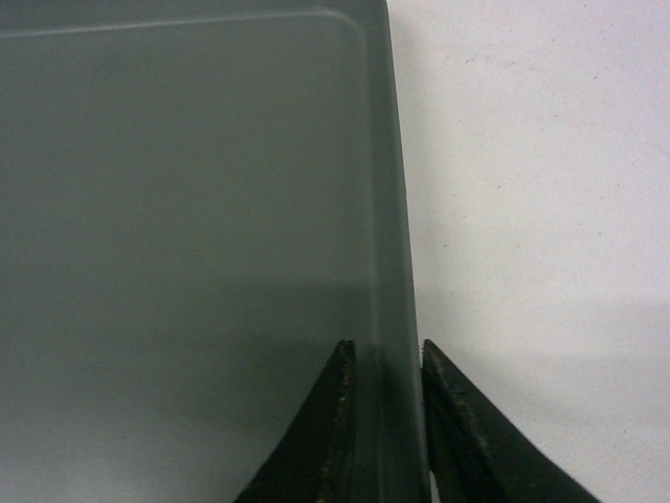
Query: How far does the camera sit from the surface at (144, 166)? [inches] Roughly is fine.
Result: ~6 in
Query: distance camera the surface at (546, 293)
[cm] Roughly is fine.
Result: ~12 cm
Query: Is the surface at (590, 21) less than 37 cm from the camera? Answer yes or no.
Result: Yes
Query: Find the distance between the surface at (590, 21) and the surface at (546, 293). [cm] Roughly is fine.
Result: ~13 cm
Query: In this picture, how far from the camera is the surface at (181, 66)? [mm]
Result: ~165 mm
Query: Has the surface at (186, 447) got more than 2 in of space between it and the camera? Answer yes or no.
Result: Yes
